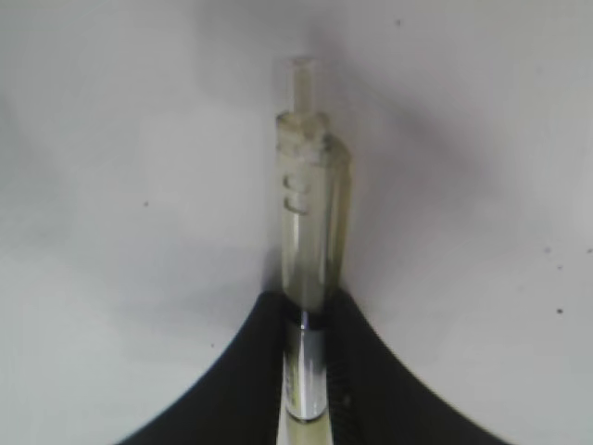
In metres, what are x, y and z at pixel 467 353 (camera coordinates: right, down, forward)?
(0.047, 0.041, 0.127)

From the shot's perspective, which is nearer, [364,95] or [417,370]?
[364,95]

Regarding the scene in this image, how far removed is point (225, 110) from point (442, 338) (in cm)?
8.3

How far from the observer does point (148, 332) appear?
0.418 feet

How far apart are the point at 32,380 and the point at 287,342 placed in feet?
0.27

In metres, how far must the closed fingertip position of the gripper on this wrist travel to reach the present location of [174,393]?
0.05

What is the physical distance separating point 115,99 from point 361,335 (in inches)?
2.81

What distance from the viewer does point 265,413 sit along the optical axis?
0.244ft

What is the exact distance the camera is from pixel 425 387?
7.8 cm

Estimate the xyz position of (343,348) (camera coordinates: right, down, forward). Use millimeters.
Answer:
(9, 28, 91)

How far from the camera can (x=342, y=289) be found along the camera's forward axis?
11.8cm

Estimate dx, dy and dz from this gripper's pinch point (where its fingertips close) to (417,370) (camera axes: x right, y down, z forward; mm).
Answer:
(32, 15, 11)

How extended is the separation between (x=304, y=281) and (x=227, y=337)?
0.111 feet

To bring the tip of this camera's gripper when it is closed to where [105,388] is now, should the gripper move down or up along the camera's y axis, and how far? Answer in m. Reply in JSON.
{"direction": "down", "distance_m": 0.023}

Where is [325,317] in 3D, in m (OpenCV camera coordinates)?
(0.007, 0.027, 0.112)

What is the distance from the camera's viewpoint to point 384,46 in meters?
0.09

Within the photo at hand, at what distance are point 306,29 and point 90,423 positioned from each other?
13.6 cm

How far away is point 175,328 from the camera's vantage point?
0.13 m

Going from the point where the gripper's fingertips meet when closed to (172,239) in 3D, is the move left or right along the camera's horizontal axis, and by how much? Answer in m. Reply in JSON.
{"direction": "left", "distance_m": 0.033}

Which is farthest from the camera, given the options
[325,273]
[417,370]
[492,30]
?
[417,370]

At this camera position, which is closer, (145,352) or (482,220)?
(482,220)

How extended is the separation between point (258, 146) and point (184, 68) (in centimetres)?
2.2

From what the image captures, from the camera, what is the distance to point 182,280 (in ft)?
0.39

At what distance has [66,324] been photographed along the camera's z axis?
0.13m

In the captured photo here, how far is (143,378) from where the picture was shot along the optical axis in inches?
5.37

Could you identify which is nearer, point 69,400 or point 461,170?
point 461,170

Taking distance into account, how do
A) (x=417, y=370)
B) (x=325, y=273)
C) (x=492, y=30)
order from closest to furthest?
(x=492, y=30), (x=325, y=273), (x=417, y=370)
